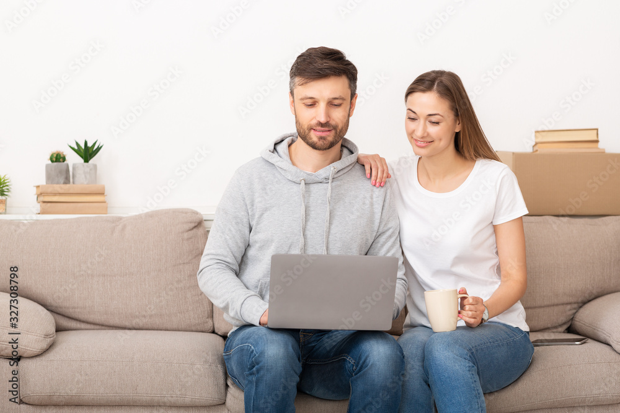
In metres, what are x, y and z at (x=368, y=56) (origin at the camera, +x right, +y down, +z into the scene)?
(0.26, -0.68, 2.26)

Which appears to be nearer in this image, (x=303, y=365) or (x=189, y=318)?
(x=303, y=365)

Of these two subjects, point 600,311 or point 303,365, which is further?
point 600,311

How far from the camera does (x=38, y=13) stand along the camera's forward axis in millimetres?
2148

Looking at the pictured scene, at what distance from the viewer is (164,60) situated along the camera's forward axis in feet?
7.19

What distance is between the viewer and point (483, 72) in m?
2.30

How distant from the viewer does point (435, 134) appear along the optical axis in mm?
1537

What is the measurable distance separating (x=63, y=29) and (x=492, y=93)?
193cm

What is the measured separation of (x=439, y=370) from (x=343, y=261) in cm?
39

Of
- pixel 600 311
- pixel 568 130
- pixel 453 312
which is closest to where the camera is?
pixel 453 312

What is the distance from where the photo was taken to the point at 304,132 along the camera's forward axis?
150 centimetres

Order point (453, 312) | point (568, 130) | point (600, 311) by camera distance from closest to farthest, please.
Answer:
point (453, 312) < point (600, 311) < point (568, 130)

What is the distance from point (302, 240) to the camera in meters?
1.46

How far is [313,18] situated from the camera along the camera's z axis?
7.32 ft

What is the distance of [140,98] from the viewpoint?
2.18 metres

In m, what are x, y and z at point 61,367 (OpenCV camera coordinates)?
(-0.71, 0.46, 1.43)

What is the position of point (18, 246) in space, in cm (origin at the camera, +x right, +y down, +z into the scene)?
(-100, 14, 172)

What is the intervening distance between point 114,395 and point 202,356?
26 cm

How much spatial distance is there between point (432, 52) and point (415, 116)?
0.86 meters

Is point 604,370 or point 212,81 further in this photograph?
point 212,81

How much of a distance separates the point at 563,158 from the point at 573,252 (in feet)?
1.26

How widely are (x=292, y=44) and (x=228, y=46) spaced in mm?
286

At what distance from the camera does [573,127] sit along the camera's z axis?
2340 mm
